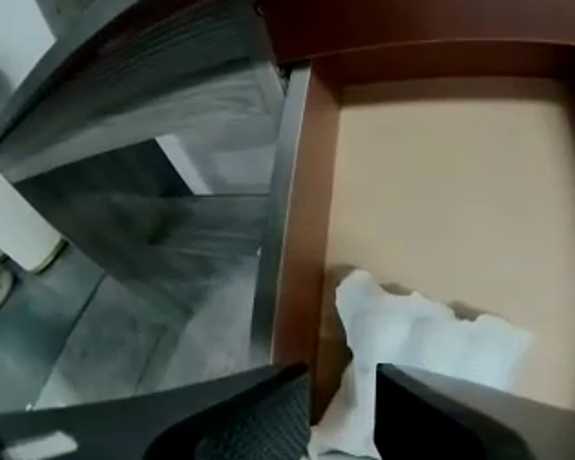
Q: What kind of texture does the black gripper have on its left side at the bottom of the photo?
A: It has a fine, crosshatched or ridged texture.
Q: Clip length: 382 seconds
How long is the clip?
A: The clip is 382 seconds long.
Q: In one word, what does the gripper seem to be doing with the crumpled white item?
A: Grasping
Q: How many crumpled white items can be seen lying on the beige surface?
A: Just one
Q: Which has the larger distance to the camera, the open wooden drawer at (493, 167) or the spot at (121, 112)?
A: The spot at (121, 112)
